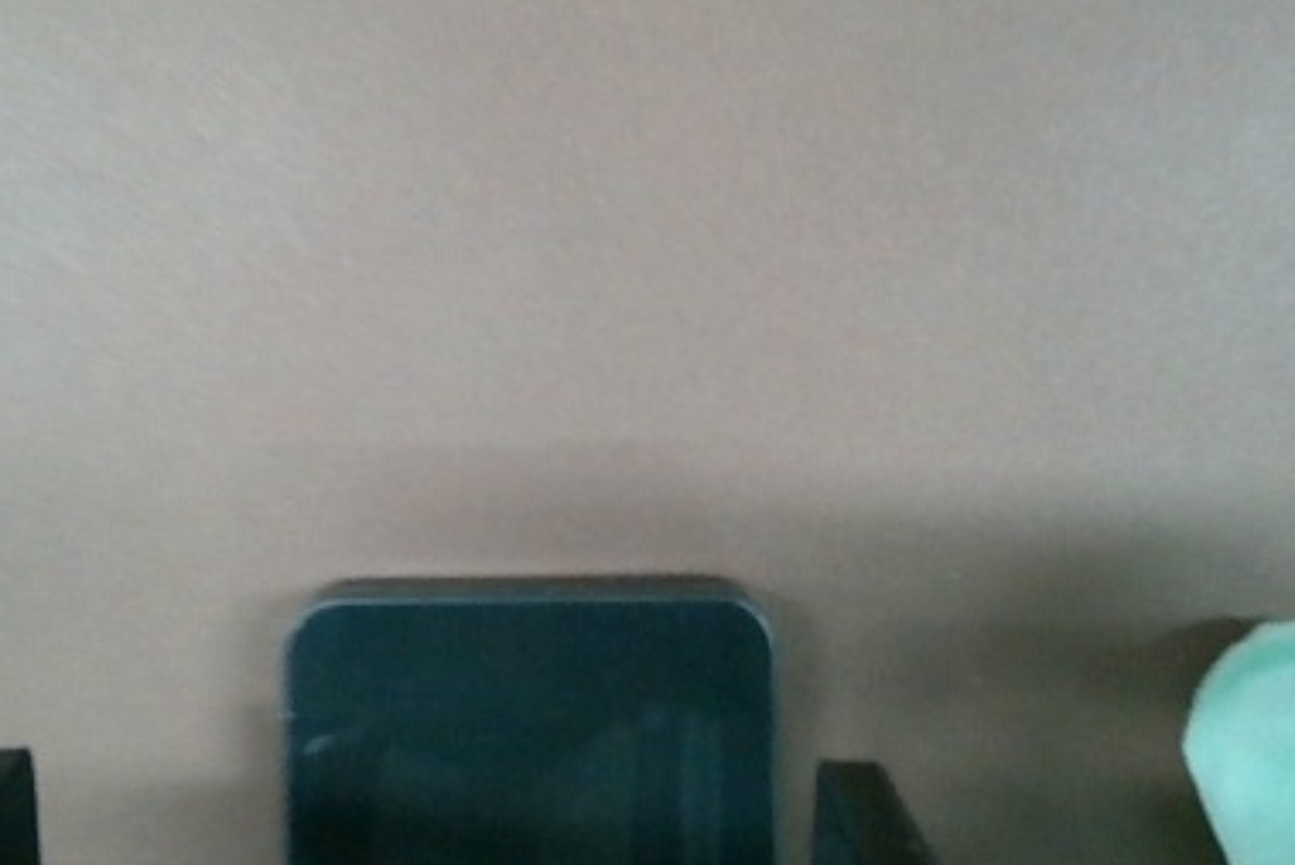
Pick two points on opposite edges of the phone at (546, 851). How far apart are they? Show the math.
Physical span ~ 7.2 cm
Edges: (289, 854), (775, 850)
Span in the image = sqrt((775 - 289)**2 + (854 - 850)**2) = 486 px
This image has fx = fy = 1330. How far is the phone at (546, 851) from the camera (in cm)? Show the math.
Distance = focal length * physical span / span in the image = 1330 * 7.2 / 486 = 19.7 cm
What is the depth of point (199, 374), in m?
0.20
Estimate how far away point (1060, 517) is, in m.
0.20
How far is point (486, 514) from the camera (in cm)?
20.4
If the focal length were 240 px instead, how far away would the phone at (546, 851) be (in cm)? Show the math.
Distance = focal length * physical span / span in the image = 240 * 7.2 / 486 = 3.6 cm
